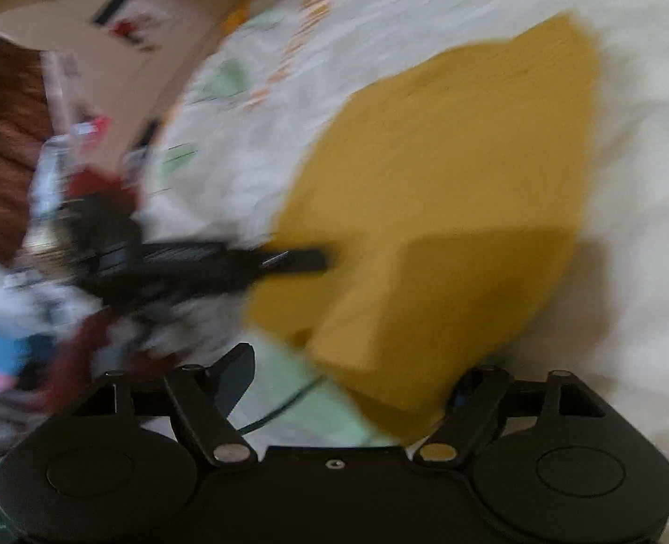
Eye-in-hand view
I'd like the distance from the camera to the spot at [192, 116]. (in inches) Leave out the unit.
28.1
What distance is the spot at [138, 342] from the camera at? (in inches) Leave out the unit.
7.6
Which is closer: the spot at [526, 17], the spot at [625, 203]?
spot at [625, 203]
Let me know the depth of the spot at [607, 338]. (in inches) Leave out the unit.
3.7
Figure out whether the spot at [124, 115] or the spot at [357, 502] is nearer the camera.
spot at [357, 502]
